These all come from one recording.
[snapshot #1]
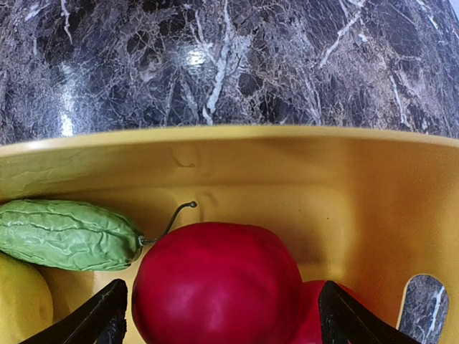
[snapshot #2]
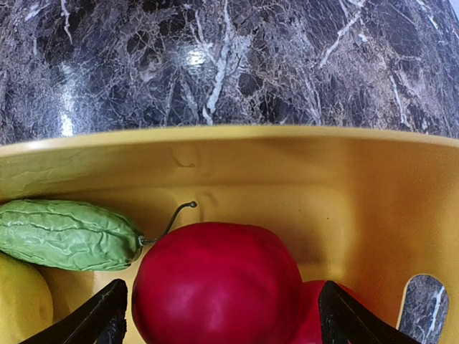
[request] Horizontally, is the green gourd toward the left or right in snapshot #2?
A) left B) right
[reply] A) left
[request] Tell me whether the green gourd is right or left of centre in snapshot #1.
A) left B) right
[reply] A) left
